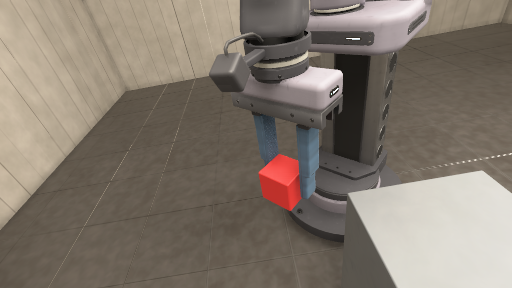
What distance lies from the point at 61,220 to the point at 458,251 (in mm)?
1494

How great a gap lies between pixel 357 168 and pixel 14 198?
1.684 m

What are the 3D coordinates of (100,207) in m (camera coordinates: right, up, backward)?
(-0.760, -0.310, -1.230)

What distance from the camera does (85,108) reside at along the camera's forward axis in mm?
1968

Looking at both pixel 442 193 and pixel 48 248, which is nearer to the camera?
pixel 442 193

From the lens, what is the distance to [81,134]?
1.874 m

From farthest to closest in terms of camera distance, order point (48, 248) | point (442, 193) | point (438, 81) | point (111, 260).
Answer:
point (438, 81) > point (48, 248) > point (111, 260) > point (442, 193)

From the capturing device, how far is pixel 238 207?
3.576 ft

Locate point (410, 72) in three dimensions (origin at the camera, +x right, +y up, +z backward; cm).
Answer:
(117.9, 54.5, -191.8)

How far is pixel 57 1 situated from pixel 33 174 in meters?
1.323

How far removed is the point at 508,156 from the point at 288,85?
134.9 cm

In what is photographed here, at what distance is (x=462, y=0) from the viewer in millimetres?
2397

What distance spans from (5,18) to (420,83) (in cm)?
260.5

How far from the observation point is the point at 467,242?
40.1cm

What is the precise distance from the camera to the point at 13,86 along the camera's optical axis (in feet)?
4.615

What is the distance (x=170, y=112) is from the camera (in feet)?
6.617

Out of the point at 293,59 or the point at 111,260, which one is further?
the point at 111,260

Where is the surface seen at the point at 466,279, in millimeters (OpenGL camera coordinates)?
(300, -193, -359)

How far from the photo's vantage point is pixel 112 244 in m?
1.035

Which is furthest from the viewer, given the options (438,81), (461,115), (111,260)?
(438,81)

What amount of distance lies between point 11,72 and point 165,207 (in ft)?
3.953

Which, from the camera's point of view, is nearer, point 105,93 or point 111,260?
point 111,260

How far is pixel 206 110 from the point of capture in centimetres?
194.1
